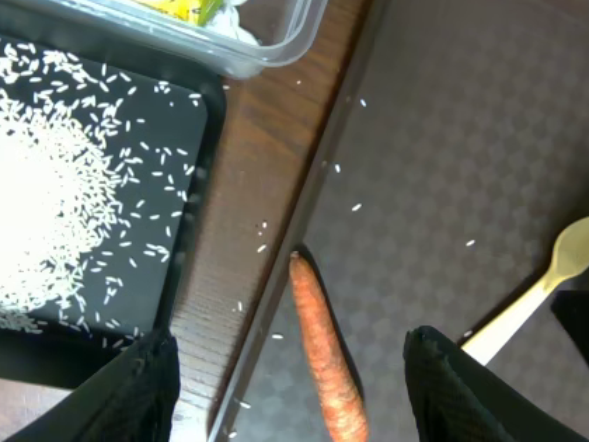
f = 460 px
Input: Suppose the image is rotated 180 degrees. Which of the orange carrot at column 338, row 394 or the pale yellow spoon at column 582, row 240 would end up nearer the bottom edge?
Output: the pale yellow spoon
Input: If a scanner bar swept this photo starting at its right side, which would it pass over later, the pale yellow spoon at column 582, row 240 or the orange carrot at column 338, row 394?
Output: the orange carrot
Input: Sweeping the pale yellow spoon at column 582, row 240 farther from the orange carrot at column 338, row 394: fingers go on which side of the pale yellow spoon at column 582, row 240, right or left, in the camera view?
Output: left
Input: Reading the picture as a north-up map, is the pale yellow spoon at column 582, row 240 further south than the orange carrot at column 338, row 394?
Output: no
